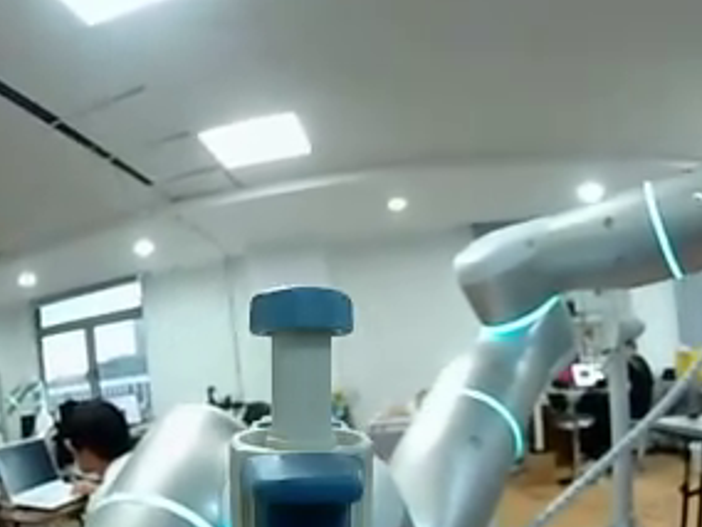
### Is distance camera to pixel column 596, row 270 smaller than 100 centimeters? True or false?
True.

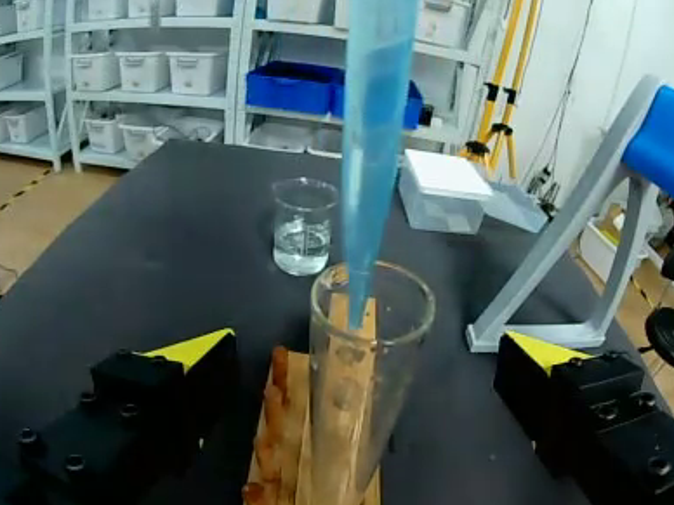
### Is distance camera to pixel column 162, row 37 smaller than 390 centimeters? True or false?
True.

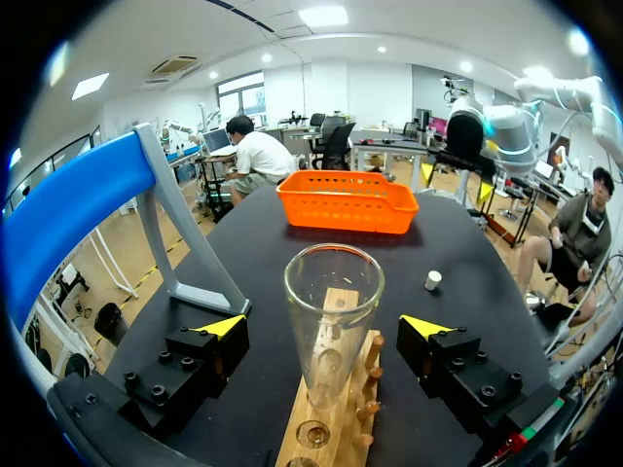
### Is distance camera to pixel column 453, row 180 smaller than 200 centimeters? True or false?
False.

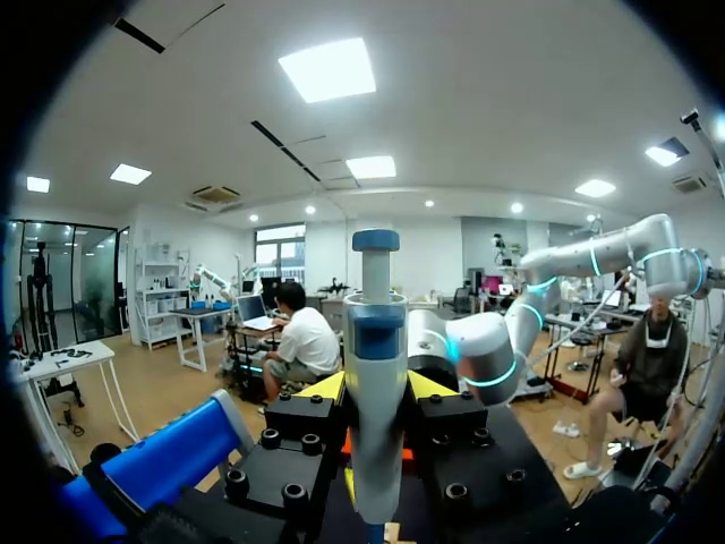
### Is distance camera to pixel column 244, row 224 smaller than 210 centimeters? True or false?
False.

